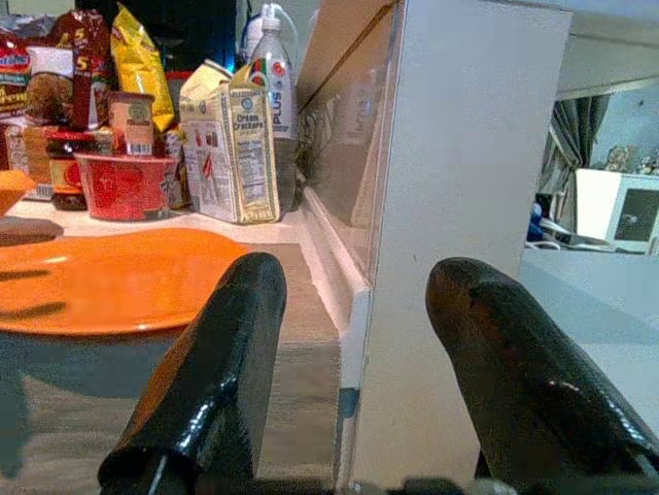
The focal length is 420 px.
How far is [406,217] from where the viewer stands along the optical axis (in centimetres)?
24.9

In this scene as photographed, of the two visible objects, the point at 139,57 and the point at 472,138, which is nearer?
the point at 472,138

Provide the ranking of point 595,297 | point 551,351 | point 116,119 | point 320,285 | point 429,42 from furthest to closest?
point 595,297 → point 116,119 → point 320,285 → point 429,42 → point 551,351

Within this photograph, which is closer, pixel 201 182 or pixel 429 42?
pixel 429 42

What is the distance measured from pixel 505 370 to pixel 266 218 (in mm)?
550

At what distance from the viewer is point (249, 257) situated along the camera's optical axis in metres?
0.096

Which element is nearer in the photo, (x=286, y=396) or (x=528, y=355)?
(x=528, y=355)

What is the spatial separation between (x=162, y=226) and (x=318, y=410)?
367 mm

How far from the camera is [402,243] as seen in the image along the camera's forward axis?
9.99 inches

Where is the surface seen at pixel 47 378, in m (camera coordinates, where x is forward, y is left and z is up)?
(0.246, 0.169, -0.081)

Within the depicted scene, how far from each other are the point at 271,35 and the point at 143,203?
12.80 inches

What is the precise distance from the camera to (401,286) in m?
0.261

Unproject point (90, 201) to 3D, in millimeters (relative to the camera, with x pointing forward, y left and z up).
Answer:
(542, 315, 55)

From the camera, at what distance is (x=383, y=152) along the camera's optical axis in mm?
246

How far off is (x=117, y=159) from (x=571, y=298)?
658 mm

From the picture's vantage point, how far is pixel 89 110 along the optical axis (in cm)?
61.2

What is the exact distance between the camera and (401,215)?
0.816 ft

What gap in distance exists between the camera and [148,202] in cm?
54.7

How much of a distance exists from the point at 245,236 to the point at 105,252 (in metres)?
0.167

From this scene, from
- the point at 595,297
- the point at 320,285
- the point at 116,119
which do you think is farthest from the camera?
the point at 595,297

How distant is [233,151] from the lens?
54.7cm

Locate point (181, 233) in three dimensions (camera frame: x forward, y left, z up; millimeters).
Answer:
(428, 153, 10)

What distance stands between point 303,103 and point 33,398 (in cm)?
54.9
